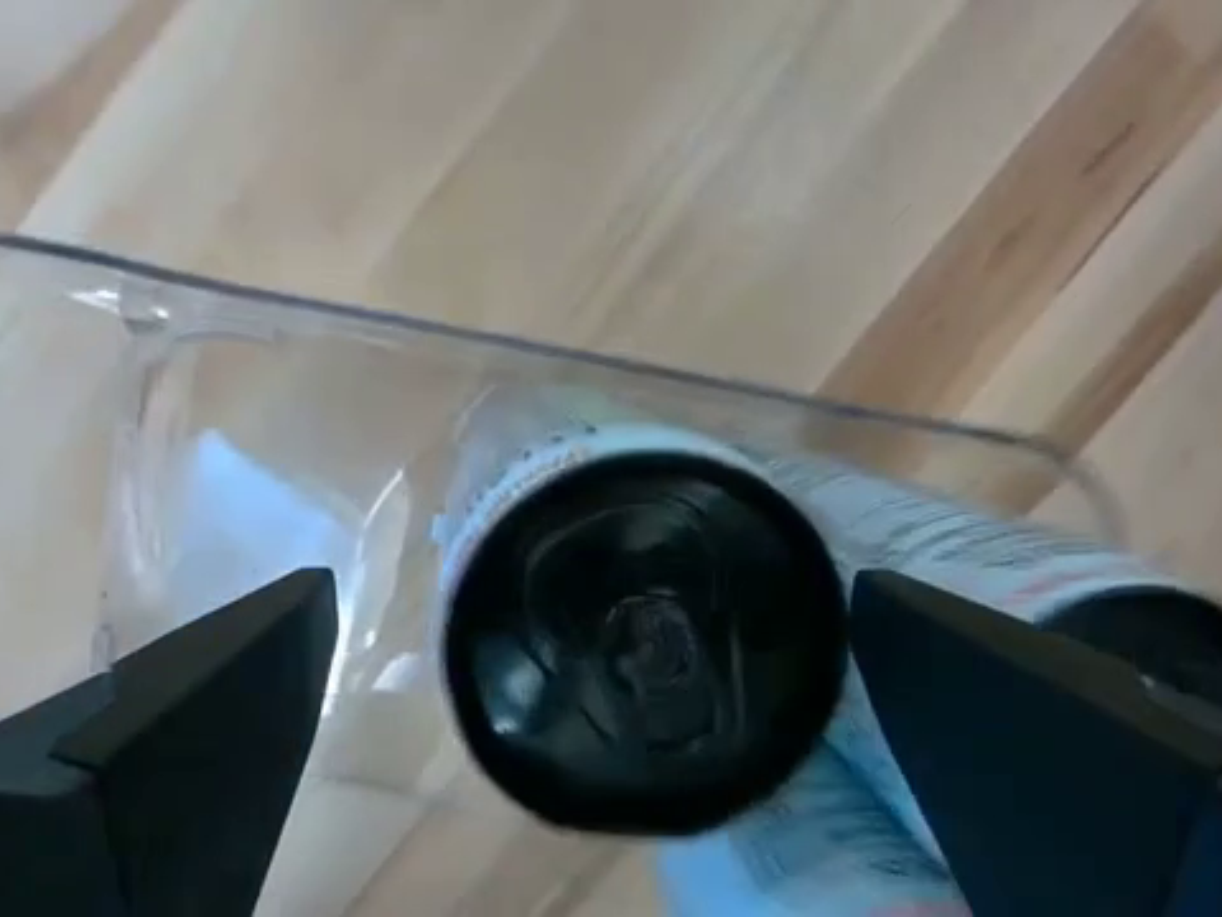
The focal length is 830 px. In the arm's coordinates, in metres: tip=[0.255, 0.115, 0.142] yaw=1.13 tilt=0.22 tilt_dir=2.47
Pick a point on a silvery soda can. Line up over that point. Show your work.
Silvery soda can: at (645, 610)
Where the gripper would land: (605, 607)
Offset right in the image ≈ 0.006 m
Offset up in the image ≈ -0.001 m
Image right, in the arm's axes = (cos(yaw), sin(yaw)) = (cos(1.13), sin(1.13)) = (0.427, 0.904)
Image up, in the arm's axes = (-sin(yaw), cos(yaw)) = (-0.904, 0.427)
Move = offset right × image right + offset up × image up = 0.006 × (0.427, 0.904) + (-0.001) × (-0.904, 0.427) = (0.003, 0.005) m
Target = tip + move = (0.255, 0.115) + (0.003, 0.005) = (0.258, 0.120) m
Distance to move = √(0.003² + 0.005²) = 0.006 m
Already lined up (within 0.02 m)? 0.006 < 0.02, so yes
